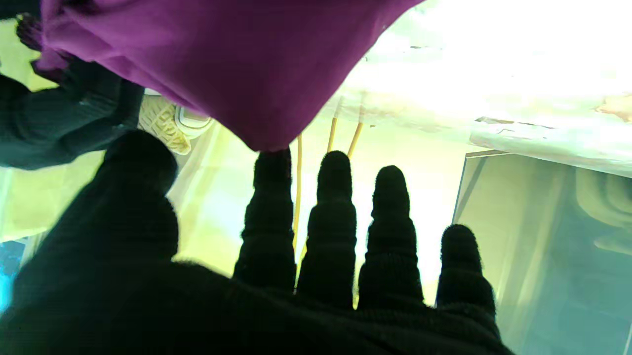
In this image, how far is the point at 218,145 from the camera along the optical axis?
73.8cm

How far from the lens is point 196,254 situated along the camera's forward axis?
0.665 metres

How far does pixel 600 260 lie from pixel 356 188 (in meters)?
0.461

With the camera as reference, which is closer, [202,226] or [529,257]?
[529,257]

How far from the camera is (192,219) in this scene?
2.248 feet

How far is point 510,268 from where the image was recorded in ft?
1.714

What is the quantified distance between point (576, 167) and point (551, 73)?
0.447 meters

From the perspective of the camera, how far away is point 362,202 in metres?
0.634

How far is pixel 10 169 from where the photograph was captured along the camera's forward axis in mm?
278

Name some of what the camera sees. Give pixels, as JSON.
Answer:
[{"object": "shorts", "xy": [237, 64]}]

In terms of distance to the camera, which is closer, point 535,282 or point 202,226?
point 535,282

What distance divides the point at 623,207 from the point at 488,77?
489 millimetres

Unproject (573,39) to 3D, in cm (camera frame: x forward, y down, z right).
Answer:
(13.8, -7.0, 13.3)

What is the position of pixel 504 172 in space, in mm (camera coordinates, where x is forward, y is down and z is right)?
(528, -3, 366)

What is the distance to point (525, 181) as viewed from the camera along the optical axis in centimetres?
51.4

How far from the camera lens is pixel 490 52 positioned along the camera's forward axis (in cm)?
17.3

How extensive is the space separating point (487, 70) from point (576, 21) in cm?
7.6

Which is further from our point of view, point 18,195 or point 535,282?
point 535,282
